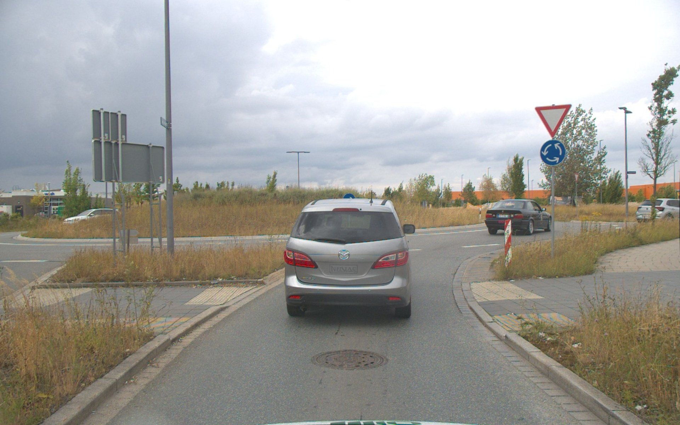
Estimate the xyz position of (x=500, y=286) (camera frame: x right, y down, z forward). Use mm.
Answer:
(2806, 1331, 10332)

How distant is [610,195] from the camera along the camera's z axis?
7203 centimetres

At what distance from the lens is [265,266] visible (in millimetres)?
12300

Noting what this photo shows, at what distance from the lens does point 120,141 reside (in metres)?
13.2

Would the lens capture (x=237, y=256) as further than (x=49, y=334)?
Yes

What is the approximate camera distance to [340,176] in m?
24.9

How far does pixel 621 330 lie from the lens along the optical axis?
5.09 metres

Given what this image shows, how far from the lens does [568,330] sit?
6362mm

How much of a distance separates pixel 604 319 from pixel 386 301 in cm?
246

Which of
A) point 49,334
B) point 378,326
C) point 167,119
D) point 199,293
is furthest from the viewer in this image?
point 167,119

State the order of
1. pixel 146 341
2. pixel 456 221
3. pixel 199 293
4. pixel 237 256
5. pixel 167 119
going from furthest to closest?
pixel 456 221
pixel 237 256
pixel 167 119
pixel 199 293
pixel 146 341

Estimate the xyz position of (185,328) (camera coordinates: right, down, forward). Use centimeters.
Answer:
(-195, 139, 698)

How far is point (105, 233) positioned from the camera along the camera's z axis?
2518cm

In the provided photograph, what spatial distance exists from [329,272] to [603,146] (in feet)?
198

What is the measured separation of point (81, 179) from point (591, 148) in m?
61.2

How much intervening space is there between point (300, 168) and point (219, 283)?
51388mm

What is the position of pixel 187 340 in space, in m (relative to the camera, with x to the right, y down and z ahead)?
(-1.82, 1.44, 6.59)

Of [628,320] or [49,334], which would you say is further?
[628,320]

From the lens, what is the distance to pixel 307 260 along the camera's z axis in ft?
23.9

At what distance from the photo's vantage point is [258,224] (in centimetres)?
2575

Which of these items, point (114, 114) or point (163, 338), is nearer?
point (163, 338)

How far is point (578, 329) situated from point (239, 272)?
6.91 meters

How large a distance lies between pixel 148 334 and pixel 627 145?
124 feet
